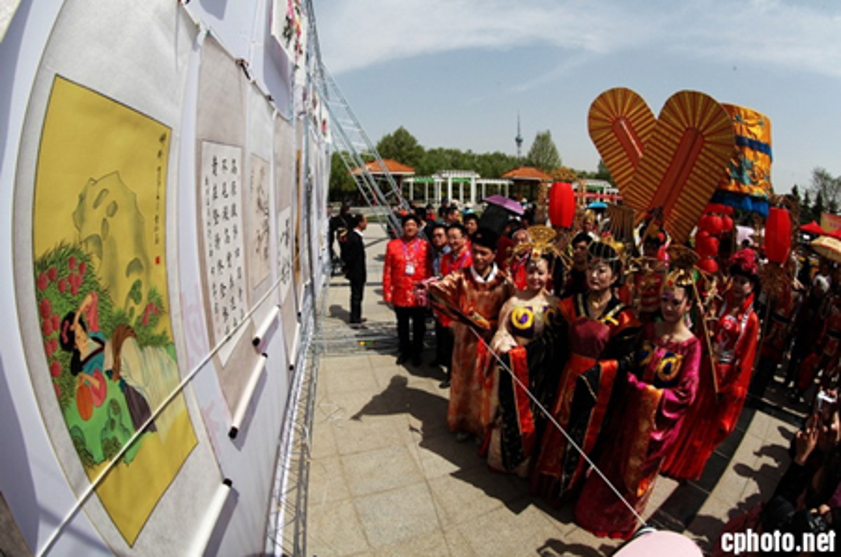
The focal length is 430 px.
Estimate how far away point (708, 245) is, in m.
5.270
